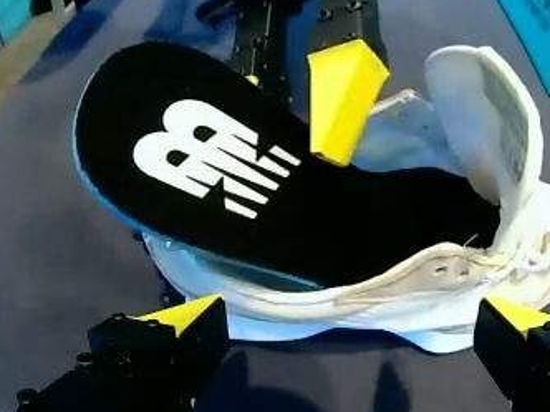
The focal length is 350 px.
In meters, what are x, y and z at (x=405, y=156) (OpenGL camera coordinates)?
(0.065, 0.025, -0.165)

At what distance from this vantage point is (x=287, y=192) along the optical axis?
118 mm

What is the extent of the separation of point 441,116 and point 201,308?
0.125 m

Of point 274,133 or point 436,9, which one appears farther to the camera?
point 436,9

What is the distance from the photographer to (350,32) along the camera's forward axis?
0.363 ft

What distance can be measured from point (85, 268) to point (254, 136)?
185 mm

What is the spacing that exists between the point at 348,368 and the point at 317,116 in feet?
0.503

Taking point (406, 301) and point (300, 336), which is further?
point (300, 336)

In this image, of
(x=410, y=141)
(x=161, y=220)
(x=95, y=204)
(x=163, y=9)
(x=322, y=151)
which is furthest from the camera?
(x=163, y=9)

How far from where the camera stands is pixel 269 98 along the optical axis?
0.114m

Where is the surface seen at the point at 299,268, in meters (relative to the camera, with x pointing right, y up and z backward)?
(0.008, -0.022, -0.120)

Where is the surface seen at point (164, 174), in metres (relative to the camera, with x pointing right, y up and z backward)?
(-0.030, 0.008, -0.090)

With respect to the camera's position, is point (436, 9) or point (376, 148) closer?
point (376, 148)

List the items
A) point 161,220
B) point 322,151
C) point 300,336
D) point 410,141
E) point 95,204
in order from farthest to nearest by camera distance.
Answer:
point 95,204 > point 300,336 > point 410,141 > point 322,151 > point 161,220

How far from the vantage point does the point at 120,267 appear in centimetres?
22.3

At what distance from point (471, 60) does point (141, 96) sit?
0.107 m

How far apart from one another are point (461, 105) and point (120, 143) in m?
0.123

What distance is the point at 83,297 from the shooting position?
212 mm

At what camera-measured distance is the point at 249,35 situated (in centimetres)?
15.2

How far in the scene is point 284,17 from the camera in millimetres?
152

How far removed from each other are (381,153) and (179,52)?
0.113m

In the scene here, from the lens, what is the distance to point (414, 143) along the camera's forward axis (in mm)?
158

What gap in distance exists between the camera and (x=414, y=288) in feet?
0.394
